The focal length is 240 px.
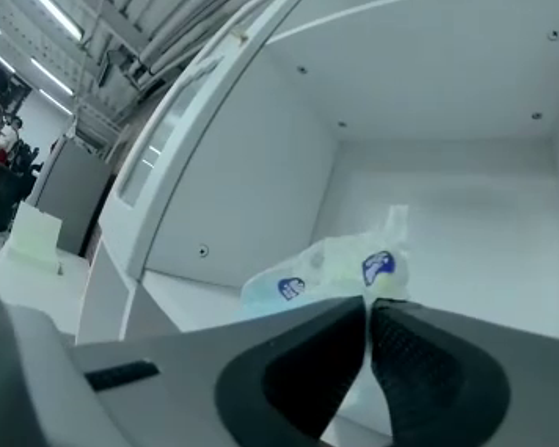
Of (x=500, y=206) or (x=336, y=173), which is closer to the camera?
(x=500, y=206)

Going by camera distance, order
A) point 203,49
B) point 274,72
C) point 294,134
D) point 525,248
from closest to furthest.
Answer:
point 525,248, point 274,72, point 294,134, point 203,49

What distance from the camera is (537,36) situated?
8.7 centimetres

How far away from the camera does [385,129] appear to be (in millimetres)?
343

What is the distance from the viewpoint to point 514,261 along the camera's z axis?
19.9 centimetres

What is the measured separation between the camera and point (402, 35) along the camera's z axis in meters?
0.18

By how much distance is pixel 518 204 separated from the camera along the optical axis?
20.5 cm

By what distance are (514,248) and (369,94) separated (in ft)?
0.96

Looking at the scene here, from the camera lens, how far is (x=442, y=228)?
0.28 m

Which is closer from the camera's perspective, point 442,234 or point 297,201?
point 442,234

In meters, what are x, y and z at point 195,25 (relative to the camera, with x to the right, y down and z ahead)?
(-0.728, -1.367, 1.445)

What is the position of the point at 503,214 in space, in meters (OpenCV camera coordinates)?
(0.285, -0.001, 0.218)

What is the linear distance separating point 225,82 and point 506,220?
40.1 centimetres

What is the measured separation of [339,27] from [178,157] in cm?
22.5

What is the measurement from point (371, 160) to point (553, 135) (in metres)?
0.30

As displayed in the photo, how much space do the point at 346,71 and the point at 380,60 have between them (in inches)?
2.12

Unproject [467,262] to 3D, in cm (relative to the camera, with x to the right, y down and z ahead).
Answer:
(23.3, 6.1, 24.2)

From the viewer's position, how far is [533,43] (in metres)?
0.10

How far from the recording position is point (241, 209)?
1.034 ft

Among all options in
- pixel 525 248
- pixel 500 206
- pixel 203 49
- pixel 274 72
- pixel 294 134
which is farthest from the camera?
pixel 203 49

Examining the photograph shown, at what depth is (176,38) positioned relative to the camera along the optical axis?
64.90 inches

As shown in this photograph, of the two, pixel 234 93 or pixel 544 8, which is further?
pixel 234 93

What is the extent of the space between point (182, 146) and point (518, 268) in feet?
1.37
